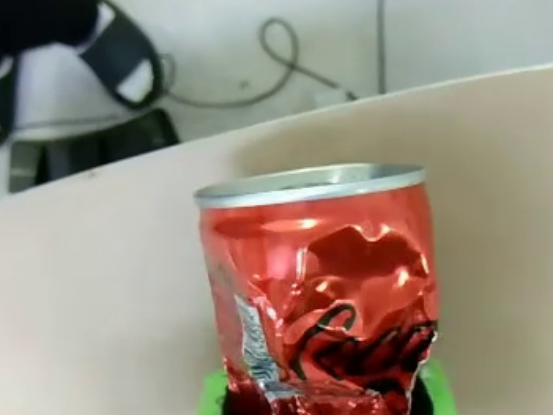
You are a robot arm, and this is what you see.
> Depth-wise, the crushed red can located at (319, 303) or pixel (322, 115): which comes first?
The crushed red can located at (319, 303), it seems.
> Is pixel (74, 163) more in the foreground than pixel (3, 358)? Return a boolean.
false
> Which of pixel (77, 390) or pixel (336, 98) is the shorter distance from the camera?
It looks like pixel (77, 390) is nearer.
